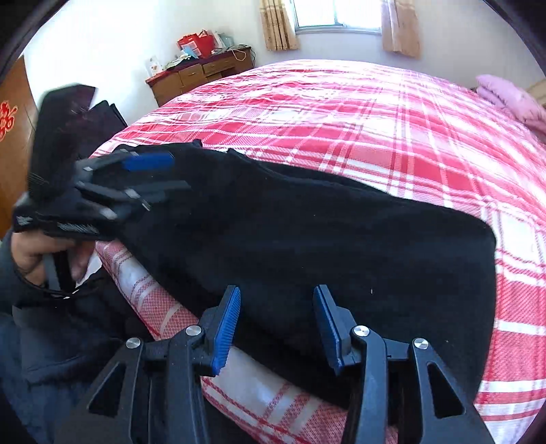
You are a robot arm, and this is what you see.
d(the bed located at (375, 130), the spot at pixel (214, 208)): 222 millimetres
distance camera to the bed located at (375, 130): 225 millimetres
Euclidean the spot at pixel (343, 355)–the spot at pixel (279, 388): 52 millimetres
farther of the spot at pixel (221, 74) and the spot at pixel (279, 388): The spot at pixel (221, 74)
